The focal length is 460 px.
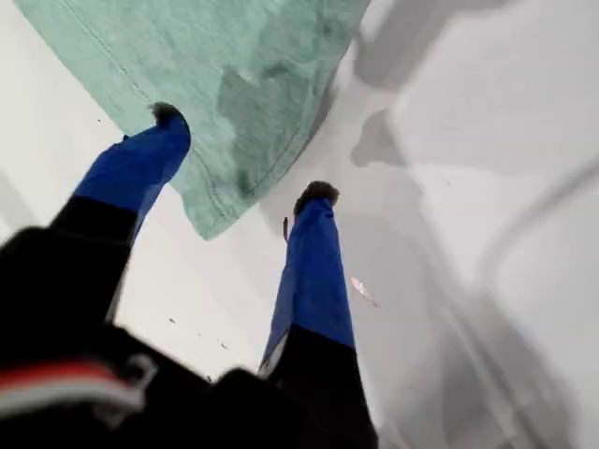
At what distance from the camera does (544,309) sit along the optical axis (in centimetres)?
15.3

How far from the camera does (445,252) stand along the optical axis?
0.529 feet

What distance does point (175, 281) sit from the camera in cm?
23.6

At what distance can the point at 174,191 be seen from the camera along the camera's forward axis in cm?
21.3

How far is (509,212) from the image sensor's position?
5.78 inches

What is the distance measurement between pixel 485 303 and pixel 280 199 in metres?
0.085

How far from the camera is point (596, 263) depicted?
0.462 ft

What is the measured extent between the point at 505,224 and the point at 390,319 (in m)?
0.059

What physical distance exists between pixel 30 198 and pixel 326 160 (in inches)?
7.80

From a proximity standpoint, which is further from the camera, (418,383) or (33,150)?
(33,150)

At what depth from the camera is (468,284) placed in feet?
0.532

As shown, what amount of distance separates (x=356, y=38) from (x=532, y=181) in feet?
0.232

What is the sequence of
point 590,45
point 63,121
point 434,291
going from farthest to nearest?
1. point 63,121
2. point 434,291
3. point 590,45

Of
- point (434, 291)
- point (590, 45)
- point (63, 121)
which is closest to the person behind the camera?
point (590, 45)

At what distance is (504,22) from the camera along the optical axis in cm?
12.9

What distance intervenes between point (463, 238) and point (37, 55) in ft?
0.710

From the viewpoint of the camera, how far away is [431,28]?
138mm

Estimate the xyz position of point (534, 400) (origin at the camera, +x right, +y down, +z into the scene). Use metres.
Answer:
(0.087, 0.064, 0.168)

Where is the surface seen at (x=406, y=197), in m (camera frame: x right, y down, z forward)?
(0.039, -0.010, 0.161)

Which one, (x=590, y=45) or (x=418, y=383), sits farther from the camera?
(x=418, y=383)

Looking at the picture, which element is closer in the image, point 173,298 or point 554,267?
point 554,267

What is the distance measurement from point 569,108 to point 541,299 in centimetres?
6.2

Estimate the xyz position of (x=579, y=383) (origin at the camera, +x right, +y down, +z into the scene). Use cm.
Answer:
(9.7, 5.4, 15.8)
